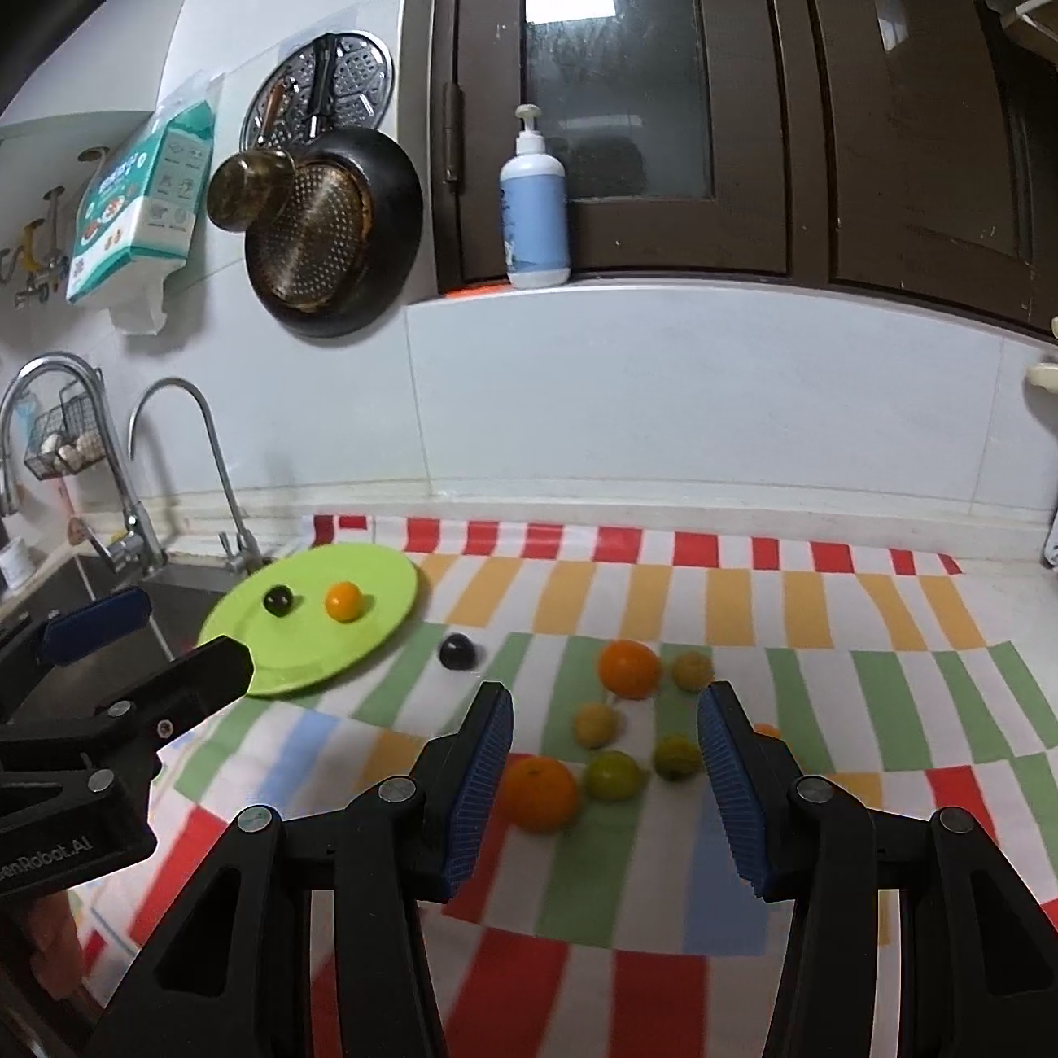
The width across the small orange fruit at [627, 666] works out to 41mm.
The depth of the lime-green plate at [301, 648] is 361mm.
The dark fruit at [455, 652] sits 340mm from the camera.
